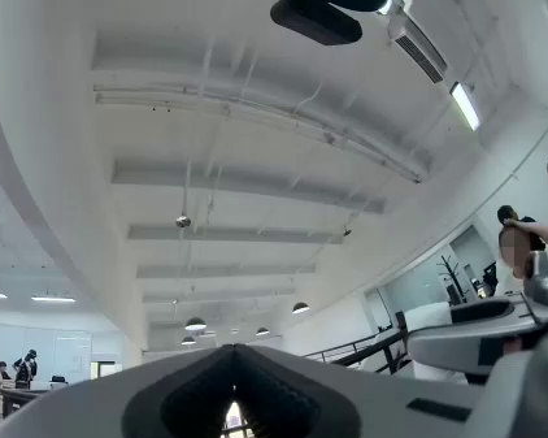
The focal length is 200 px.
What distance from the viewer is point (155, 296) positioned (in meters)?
4.591

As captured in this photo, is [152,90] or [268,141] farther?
[268,141]

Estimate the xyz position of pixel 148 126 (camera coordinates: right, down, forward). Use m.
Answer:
(-1.367, -1.116, 1.883)

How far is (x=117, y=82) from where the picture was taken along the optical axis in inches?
50.84

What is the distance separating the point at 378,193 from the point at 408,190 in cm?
93.3

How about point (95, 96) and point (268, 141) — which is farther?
point (268, 141)

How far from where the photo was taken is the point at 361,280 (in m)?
5.071

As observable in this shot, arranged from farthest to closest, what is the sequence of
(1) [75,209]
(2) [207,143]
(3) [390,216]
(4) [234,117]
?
(3) [390,216] → (2) [207,143] → (4) [234,117] → (1) [75,209]

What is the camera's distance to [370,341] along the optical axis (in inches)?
185.00

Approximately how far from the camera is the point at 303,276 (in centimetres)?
623.9

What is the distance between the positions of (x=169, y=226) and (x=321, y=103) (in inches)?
121.69

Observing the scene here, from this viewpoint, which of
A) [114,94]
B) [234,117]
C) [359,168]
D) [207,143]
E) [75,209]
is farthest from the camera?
[359,168]

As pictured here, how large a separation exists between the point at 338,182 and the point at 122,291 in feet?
14.508

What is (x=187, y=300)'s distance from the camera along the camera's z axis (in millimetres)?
4919

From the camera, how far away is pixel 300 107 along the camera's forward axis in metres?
2.181

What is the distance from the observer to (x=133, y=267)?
357.0cm

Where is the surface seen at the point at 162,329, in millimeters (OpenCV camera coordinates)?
(-3617, 3703, 5208)

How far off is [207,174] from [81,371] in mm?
5334

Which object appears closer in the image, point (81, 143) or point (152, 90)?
point (81, 143)

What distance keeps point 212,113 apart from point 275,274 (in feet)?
15.047

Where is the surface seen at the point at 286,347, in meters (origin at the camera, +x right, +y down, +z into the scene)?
(0.633, 4.660, 6.371)

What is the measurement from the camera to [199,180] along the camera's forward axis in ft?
8.664

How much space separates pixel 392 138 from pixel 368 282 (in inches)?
136.44
